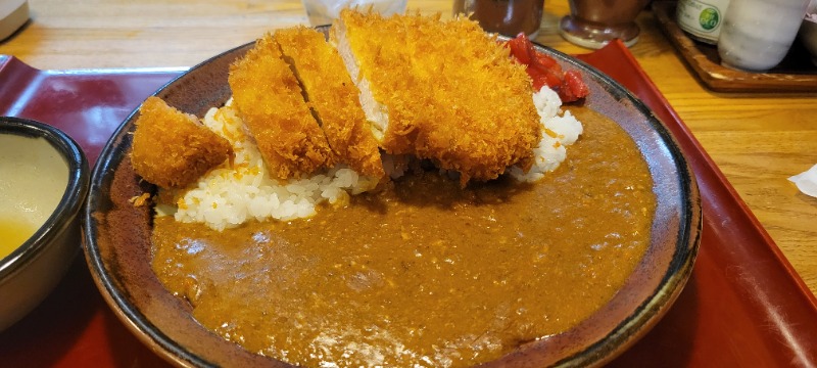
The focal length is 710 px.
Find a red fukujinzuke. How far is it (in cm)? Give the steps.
Position in the image: (547, 71)
Edge pixels: (508, 41), (582, 97)
Span in pixels = √((582 − 508)² + (97 − 41)²) = 93 px
Physical span ≈ 4.4 cm
Distance from the camera = focal length × physical span ÷ span in pixels = 710 × 4.4 ÷ 93 = 33.6 cm
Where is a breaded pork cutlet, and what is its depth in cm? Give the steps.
Position in the image: (441, 92)
Edge pixels: (335, 23), (531, 151)
Span in pixels = √((531 − 335)² + (151 − 23)²) = 234 px
Physical span ≈ 9.2 cm
Distance from the camera = focal length × physical span ÷ span in pixels = 710 × 9.2 ÷ 234 = 27.9 cm
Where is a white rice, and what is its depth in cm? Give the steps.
Position in the image: (331, 185)
Edge pixels: (156, 207), (579, 133)
Span in pixels = √((579 − 156)² + (207 − 133)²) = 429 px
Physical span ≈ 17.1 cm
Distance from the camera = focal length × physical span ÷ span in pixels = 710 × 17.1 ÷ 429 = 28.3 cm
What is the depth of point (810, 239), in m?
0.293
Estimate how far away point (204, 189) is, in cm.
27.7
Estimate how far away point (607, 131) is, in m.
0.312
